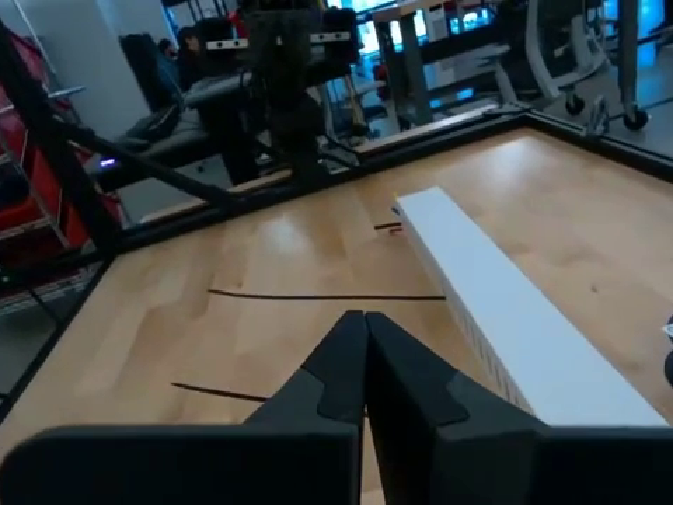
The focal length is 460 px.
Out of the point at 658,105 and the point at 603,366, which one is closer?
the point at 603,366

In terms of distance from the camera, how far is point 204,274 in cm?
64.0

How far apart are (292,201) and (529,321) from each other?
0.582 meters

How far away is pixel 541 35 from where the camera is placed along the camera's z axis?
2.378 meters

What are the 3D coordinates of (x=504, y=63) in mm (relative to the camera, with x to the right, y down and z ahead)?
(916, -1034, 2519)

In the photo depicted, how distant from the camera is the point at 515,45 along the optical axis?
2.482 metres

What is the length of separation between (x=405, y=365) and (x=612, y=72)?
3.489m

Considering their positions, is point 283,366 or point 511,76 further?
point 511,76

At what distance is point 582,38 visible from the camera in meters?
2.424

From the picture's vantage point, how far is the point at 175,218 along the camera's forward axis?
0.843 metres

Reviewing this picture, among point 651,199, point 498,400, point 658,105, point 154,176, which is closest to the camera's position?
point 498,400

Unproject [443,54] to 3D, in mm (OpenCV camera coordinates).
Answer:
(628, -1166, 2692)

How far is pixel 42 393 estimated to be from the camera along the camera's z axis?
475 mm

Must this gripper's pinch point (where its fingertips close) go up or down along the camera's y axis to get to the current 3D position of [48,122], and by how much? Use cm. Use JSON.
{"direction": "up", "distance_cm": 20.8}

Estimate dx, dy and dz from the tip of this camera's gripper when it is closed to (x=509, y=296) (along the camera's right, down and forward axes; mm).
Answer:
(111, 11, 203)

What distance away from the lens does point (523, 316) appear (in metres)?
0.291

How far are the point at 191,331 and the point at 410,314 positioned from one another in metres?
0.250

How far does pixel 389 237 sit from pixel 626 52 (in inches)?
116.69

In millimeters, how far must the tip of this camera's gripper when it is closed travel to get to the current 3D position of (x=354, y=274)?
411

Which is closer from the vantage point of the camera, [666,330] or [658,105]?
[666,330]

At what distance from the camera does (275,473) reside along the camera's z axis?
3.5cm

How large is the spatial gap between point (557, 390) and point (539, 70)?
256.9cm

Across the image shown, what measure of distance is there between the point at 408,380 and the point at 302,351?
35.8 cm

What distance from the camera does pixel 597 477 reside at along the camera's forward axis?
0.118 ft

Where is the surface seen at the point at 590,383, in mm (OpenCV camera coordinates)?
(128, 66, 232)

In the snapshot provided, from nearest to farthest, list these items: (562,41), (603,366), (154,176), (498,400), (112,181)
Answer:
(498,400)
(603,366)
(154,176)
(112,181)
(562,41)

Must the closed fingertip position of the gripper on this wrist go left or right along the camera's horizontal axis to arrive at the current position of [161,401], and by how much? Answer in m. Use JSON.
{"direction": "left", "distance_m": 0.165}
